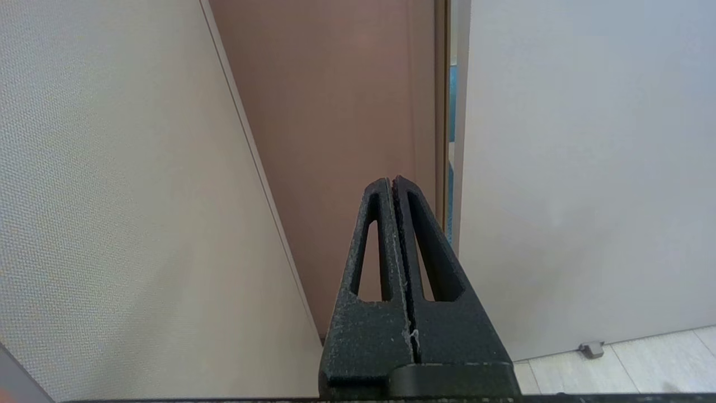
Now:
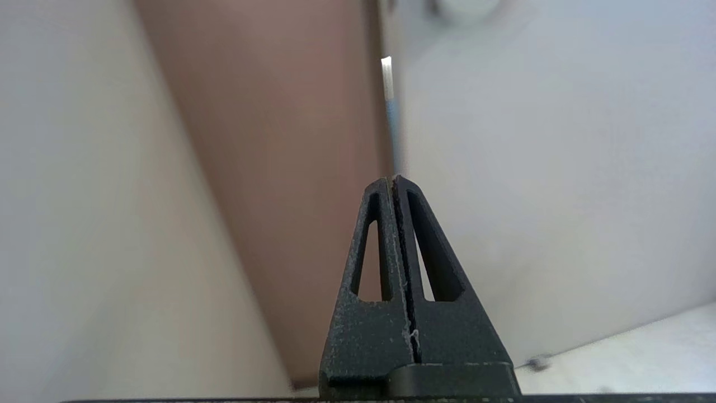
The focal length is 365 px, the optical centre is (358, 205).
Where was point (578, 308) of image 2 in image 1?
[646, 292]
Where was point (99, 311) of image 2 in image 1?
[96, 192]
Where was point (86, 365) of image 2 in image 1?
[75, 247]
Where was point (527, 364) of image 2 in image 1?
[577, 349]
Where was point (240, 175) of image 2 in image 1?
[278, 109]
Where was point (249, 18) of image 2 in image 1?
out of view
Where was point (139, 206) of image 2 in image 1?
[157, 98]
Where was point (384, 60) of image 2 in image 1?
out of view
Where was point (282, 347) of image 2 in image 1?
[312, 304]
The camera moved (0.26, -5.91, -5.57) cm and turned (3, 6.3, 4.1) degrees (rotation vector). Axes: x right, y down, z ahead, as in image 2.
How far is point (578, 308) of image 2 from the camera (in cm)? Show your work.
In image 1: (646, 292)
Lens distortion: small
Without the rotation = (646, 292) rotated by (-3, -6.3, -4.1) degrees = (594, 287)
Disparity in y = 287 - 308 = -21 px
Pixels from centre = 287 - 205 = 82 px
Depth = (focal length * move down - pixels from centre * move ahead) / disparity = (365 * (-5.91) - 82 * (-5.57)) / (-21) = (-2157.15 - (-456.74)) / (-21) = -1700.41 / (-21) = 81.0 cm
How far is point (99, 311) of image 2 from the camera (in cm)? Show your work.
In image 1: (96, 192)
Lens distortion: small
Without the rotation = (96, 192) rotated by (-3, -6.3, -4.1) degrees = (30, 233)
Disparity in y = 233 - 311 = -78 px
Pixels from centre = 233 - 205 = 28 px
Depth = (focal length * move down - pixels from centre * move ahead) / disparity = (365 * (-5.91) - 28 * (-5.57)) / (-78) = (-2157.15 - (-155.96)) / (-78) = -2001.19 / (-78) = 25.7 cm
